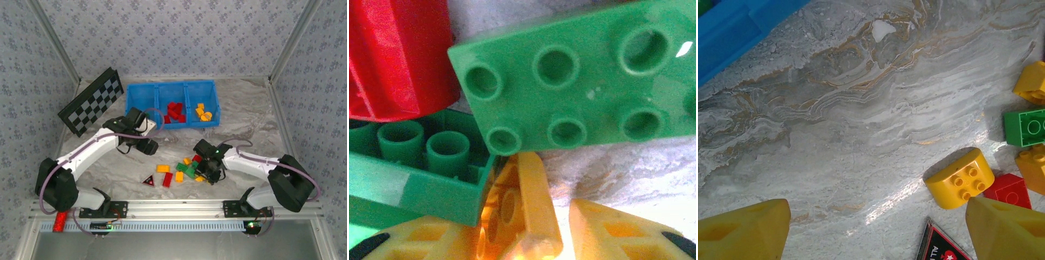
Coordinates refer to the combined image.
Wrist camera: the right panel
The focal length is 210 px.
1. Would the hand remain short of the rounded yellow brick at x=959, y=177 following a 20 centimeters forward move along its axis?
no
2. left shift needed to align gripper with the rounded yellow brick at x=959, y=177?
no
